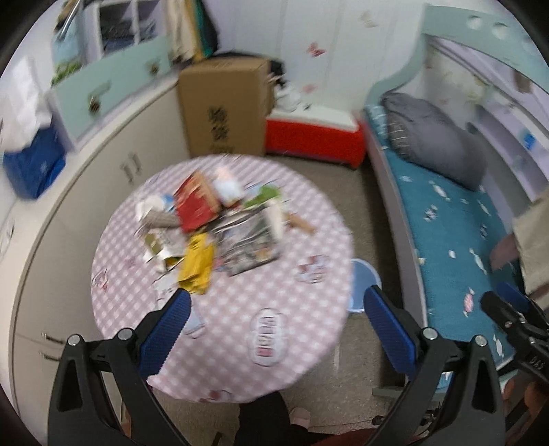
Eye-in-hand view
Input: Straight-line distance, the surface at (305, 283) to the surface at (293, 339) in centimeters? A rough figure will do.
Output: 10
Input: Please compute the straight-line distance between the surface at (423, 157) and the surface at (104, 221). Use centimeters. A rough figure will do.
Output: 169
Input: Need the closer of the surface at (104, 221) and the surface at (293, 339) to the camera.
Output: surface at (293, 339)
Input: Along the viewing direction, how far away is the surface at (202, 390) in centimeters? A rough figure will do.
Output: 25
Input: The surface at (305, 283) or the surface at (307, 68): which one is nearer the camera?
Output: surface at (305, 283)
Input: Please tell me the depth of the surface at (423, 157) as seen from the camera. Use centimeters. A rough figure will do.
Output: 103
Input: please estimate depth for the surface at (334, 342)
Use centimeters. A rough figure will do.
Output: 31
